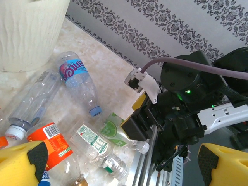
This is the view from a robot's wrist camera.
Prompt: closer to camera: the surface at (67,104) or the orange-labelled bottle located at (58,147)?
Response: The orange-labelled bottle located at (58,147), by the look of it.

Prompt: depth of the surface at (100,49)
I need it in centimetres.
Response: 61.8 centimeters or so.

Prompt: Distance from camera to the surface at (12,55): does it exceed 20 centimeters?
Response: yes

Prompt: Please tell me whether the surface at (234,67) or the surface at (59,71) is farther from the camera.
Response: The surface at (59,71), by depth.

Prompt: What's the range from the camera to the surface at (104,127)? I need it in centimetres.
Response: About 37.8 centimeters.

Prompt: How long would a straight line from the surface at (104,127) to the orange-labelled bottle located at (58,147) be? I need it in centimetres.
Response: About 11.9 centimeters, straight-line.

Prompt: From this vantage point, how far off is the surface at (205,20)? I need it in centimetres.
Response: Roughly 53.1 centimeters.

